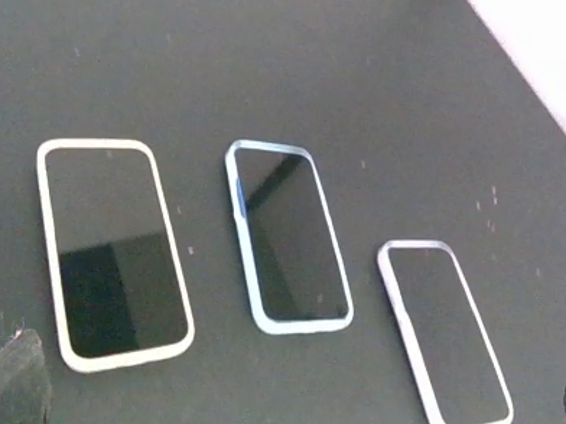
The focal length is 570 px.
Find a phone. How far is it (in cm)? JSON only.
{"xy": [122, 305], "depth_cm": 33.3}
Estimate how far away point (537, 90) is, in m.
0.847
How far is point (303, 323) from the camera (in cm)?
39.2
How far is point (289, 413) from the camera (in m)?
0.353
